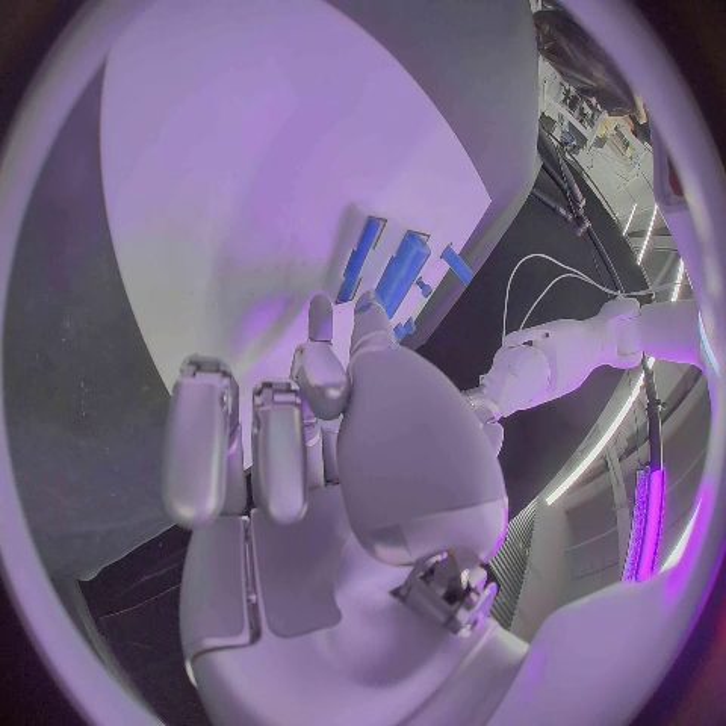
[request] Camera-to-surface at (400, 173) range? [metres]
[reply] 0.105
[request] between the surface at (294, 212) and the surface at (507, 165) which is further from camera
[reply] surface at (507, 165)
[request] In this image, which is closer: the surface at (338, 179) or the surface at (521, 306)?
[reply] surface at (338, 179)
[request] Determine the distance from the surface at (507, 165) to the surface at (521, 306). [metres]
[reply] 0.504
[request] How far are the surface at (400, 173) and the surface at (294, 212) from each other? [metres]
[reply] 0.072
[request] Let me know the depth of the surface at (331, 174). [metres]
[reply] 0.081
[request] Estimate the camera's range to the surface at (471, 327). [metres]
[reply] 0.697
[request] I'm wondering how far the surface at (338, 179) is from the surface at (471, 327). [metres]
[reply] 0.760
